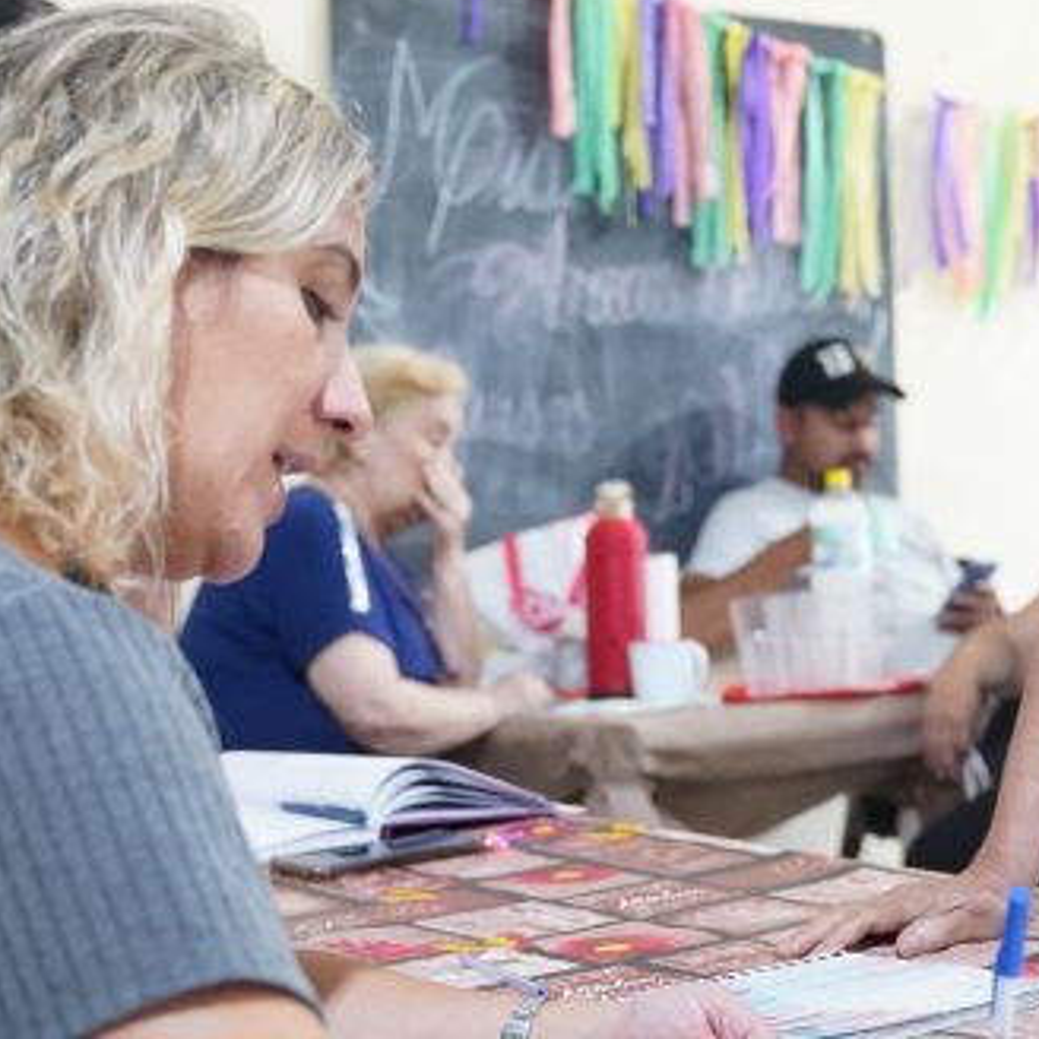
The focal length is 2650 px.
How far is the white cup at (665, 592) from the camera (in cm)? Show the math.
Edges: (663, 552), (662, 641)
Actual size across the line of sight ≈ 13.5 cm
Size in pixels = √((663 - 662)² + (641 - 552)²) = 89 px
Distance = focal length × actual size / size in pixels = 2650 × 13.5 / 89 = 402.0 cm
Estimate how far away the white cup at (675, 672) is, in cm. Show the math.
Edges: (631, 672), (710, 672)
Actual size across the line of sight ≈ 11.5 cm
Size in pixels = 710 - 631 = 79 px
Distance = focal length × actual size / size in pixels = 2650 × 11.5 / 79 = 385.8 cm
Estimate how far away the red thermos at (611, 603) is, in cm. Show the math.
Edges: (617, 479), (611, 699)
Actual size across the line of sight ≈ 33.2 cm
Size in pixels = √((617 - 611)² + (699 - 479)²) = 220 px
Distance = focal length × actual size / size in pixels = 2650 × 33.2 / 220 = 399.9 cm
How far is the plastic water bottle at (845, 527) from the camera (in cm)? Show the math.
Edges: (838, 465), (842, 589)
Actual size across the line of sight ≈ 20.3 cm
Size in pixels = √((842 - 838)² + (589 - 465)²) = 124 px
Distance = focal length × actual size / size in pixels = 2650 × 20.3 / 124 = 433.8 cm
